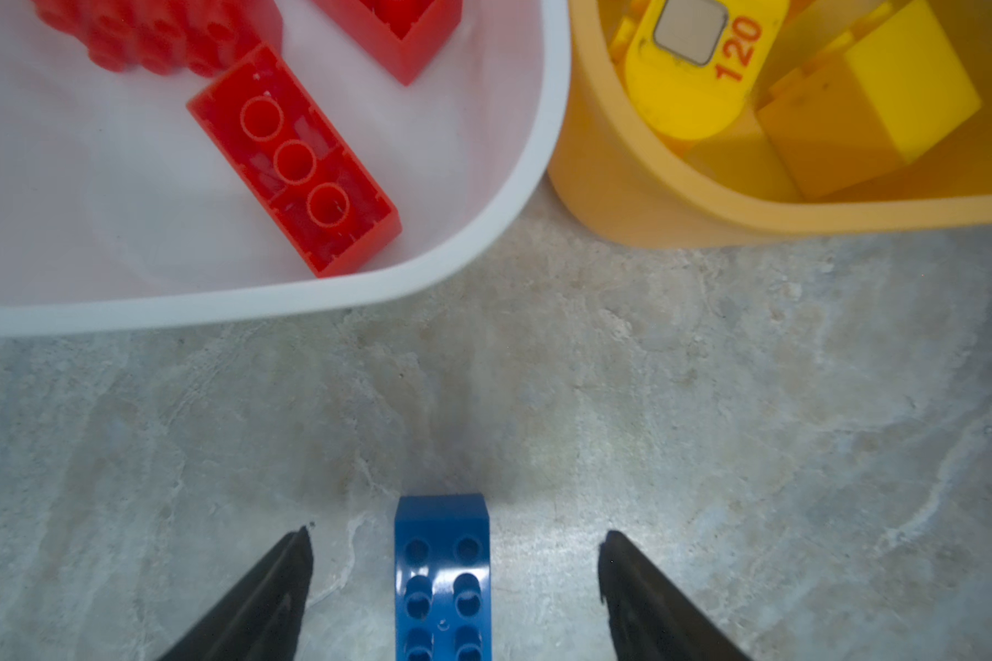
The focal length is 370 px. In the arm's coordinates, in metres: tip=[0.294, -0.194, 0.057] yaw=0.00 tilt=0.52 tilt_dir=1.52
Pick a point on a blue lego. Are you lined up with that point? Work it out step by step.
Blue lego: pixel (442, 576)
Where the gripper would land: (448, 502)
Offset right in the picture: about -0.002 m
Offset up in the picture: about -0.019 m
Picture right, in the arm's axes = (cos(yaw), sin(yaw)) = (cos(0.00), sin(0.00)) = (1.000, 0.000)
Picture up, in the arm's axes = (-sin(yaw), cos(yaw)) = (0.000, 1.000)
Move = offset right * picture right + offset up * picture up = -0.002 * (1.000, 0.000) + (-0.019) * (0.000, 1.000) = (-0.002, -0.019) m
Target = tip + move = (0.294, -0.194) + (-0.002, -0.019) = (0.292, -0.213) m
Length of the move = sqrt((-0.002)^2 + (-0.019)^2) = 0.019 m
Lined up (within 0.02 m)? 0.019 < 0.02, so yes
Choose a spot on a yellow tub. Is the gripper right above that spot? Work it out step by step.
Yellow tub: pixel (722, 196)
Where the gripper would land: (448, 502)
Offset right in the picture: about 0.056 m
Offset up in the picture: about 0.078 m
Picture right, in the arm's axes = (cos(yaw), sin(yaw)) = (cos(0.00), sin(0.00)) = (1.000, 0.000)
Picture up, in the arm's axes = (-sin(yaw), cos(yaw)) = (0.000, 1.000)
Move = offset right * picture right + offset up * picture up = 0.056 * (1.000, 0.000) + 0.078 * (0.000, 1.000) = (0.056, 0.078) m
Target = tip + move = (0.294, -0.194) + (0.056, 0.078) = (0.350, -0.116) m
Length of the move = sqrt(0.056^2 + 0.078^2) = 0.096 m
Lined up (within 0.02 m)? 0.096 >= 0.02, so no
